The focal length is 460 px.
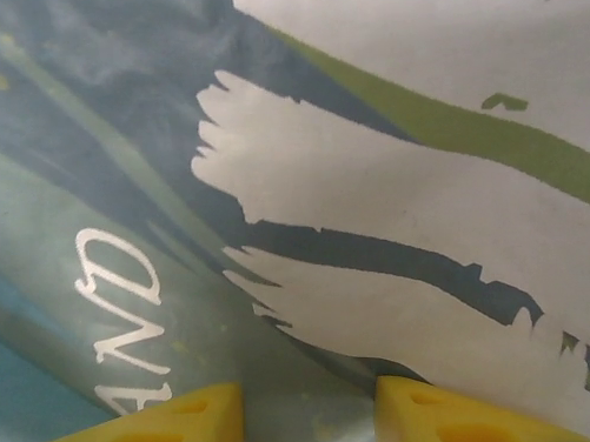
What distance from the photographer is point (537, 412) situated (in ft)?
0.277

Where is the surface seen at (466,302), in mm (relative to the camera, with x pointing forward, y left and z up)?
(81, -31, -15)

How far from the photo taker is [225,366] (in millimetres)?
92

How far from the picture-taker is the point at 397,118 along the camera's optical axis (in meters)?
0.072

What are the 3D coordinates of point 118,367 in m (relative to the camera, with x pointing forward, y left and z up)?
(0.095, 0.037, -0.031)

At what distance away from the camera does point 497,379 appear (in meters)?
0.083

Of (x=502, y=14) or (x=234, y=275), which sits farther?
(x=234, y=275)

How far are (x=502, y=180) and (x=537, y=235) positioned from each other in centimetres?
1.1

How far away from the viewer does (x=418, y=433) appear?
0.219 ft

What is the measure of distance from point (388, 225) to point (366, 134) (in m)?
0.016

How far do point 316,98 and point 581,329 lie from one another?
2.39 inches

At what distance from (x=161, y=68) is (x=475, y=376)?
0.254 ft

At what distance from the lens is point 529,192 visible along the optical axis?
0.073 m

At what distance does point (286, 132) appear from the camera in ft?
0.249

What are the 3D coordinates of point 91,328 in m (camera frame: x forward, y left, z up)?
(0.095, 0.042, -0.022)

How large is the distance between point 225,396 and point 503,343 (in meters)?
0.051

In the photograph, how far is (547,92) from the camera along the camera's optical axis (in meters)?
0.067

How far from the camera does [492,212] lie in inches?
2.97
